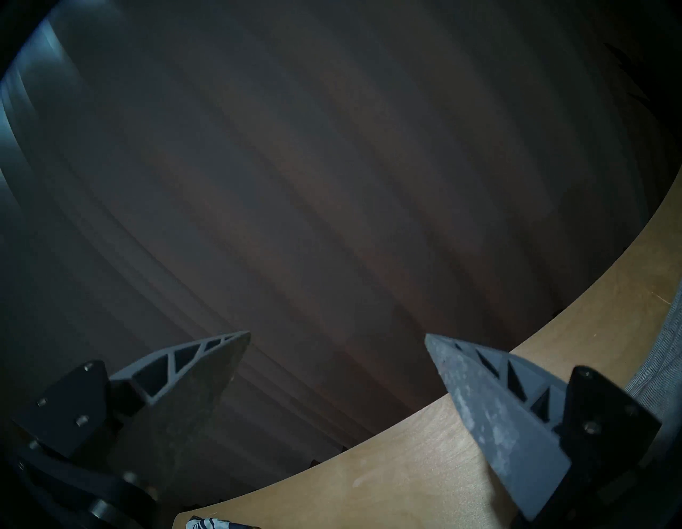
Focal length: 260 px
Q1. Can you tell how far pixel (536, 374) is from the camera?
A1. roughly 6.3 centimetres

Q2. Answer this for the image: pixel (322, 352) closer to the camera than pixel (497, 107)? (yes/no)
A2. no

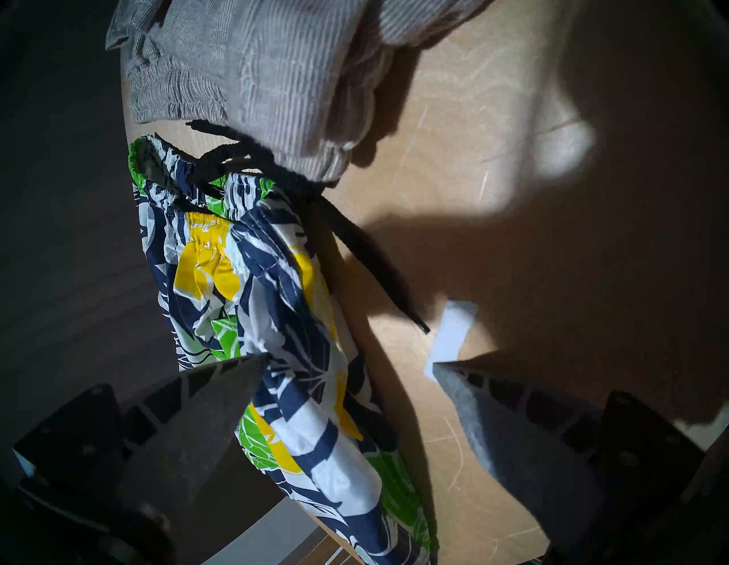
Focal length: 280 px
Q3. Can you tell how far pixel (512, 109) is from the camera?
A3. roughly 6.5 centimetres

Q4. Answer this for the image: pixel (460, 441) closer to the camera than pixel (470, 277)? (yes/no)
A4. no

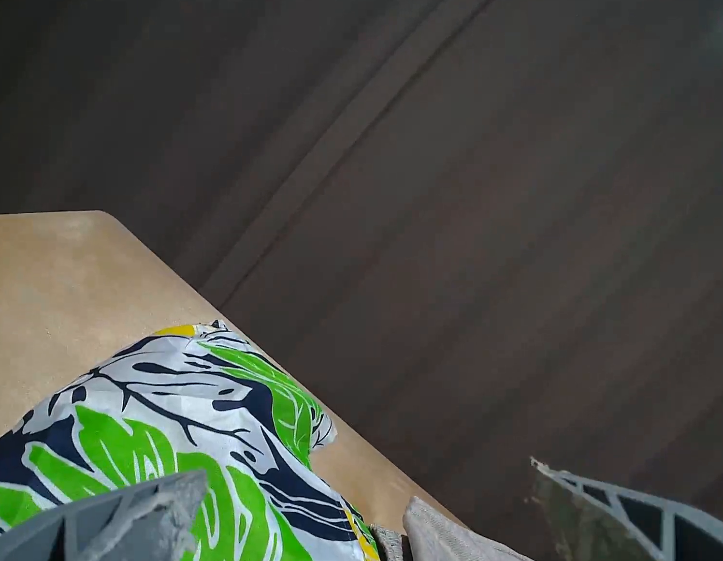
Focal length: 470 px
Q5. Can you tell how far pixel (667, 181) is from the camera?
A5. roughly 99.9 centimetres

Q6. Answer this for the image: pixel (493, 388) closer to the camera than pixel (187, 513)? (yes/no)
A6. no

